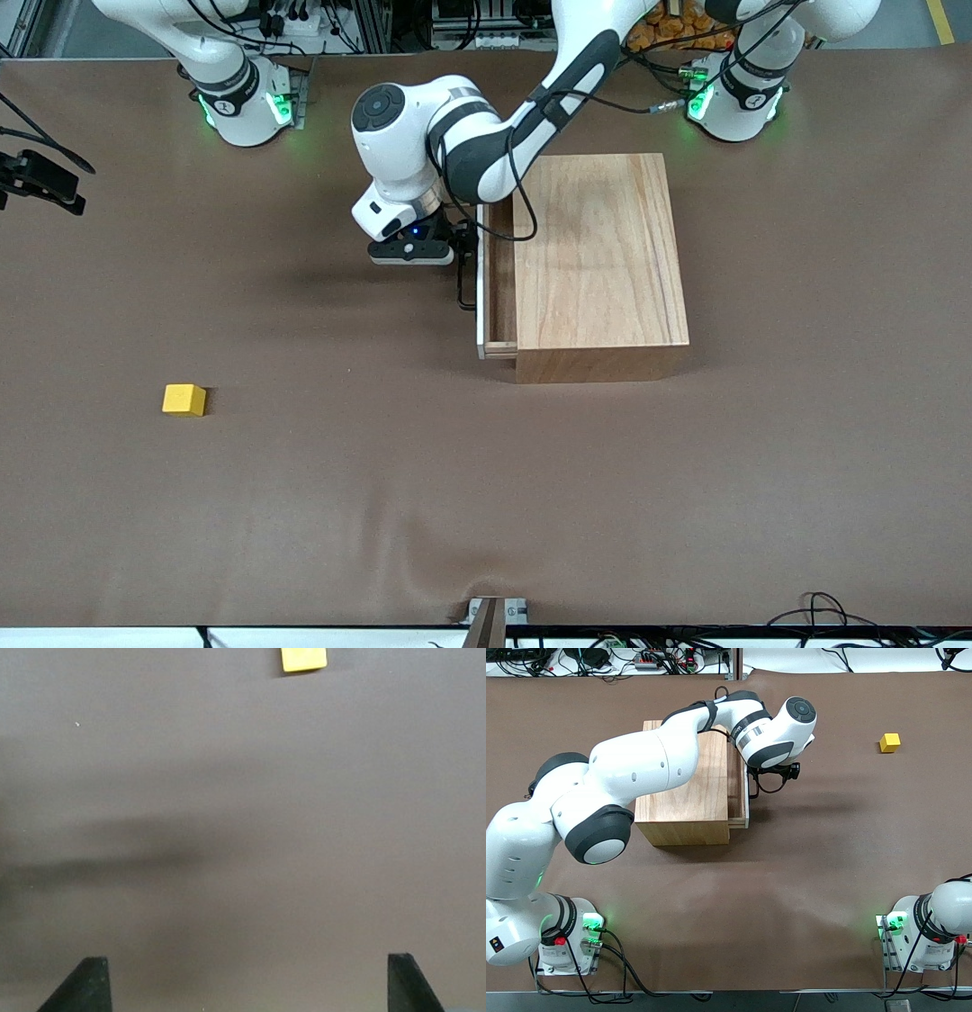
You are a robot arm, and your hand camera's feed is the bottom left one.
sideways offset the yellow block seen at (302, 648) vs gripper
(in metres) My estimate is 0.04 metres to the right.
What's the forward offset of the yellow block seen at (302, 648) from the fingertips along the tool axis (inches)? Roughly 15 inches ahead of the tips.
